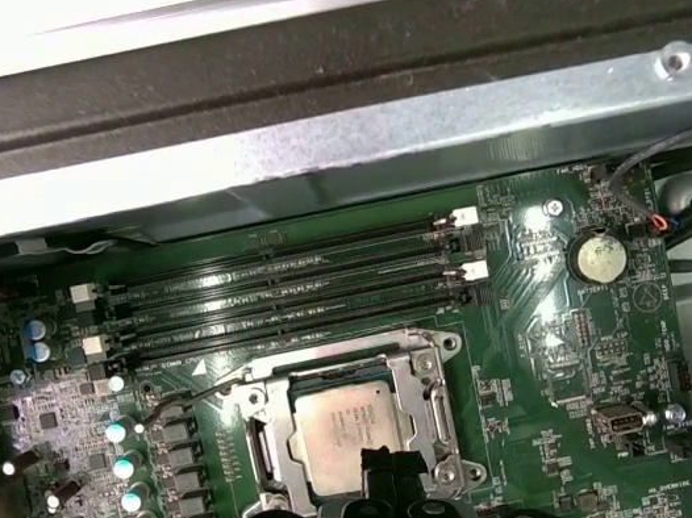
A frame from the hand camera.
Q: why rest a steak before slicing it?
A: Resting helps the meat hold onto its juices when you cut it.
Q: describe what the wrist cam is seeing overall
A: A green motherboard sits inside a metal chassis, with a processor held in a metal socket frame near the bottom center. Long dark memory slots run above it, and a round coin battery is over on the right. Black gripper tips poke in from the bottom edge.
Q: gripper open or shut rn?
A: Looks closed
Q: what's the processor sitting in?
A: A metal socket frame
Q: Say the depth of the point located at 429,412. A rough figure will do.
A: about 207 millimetres
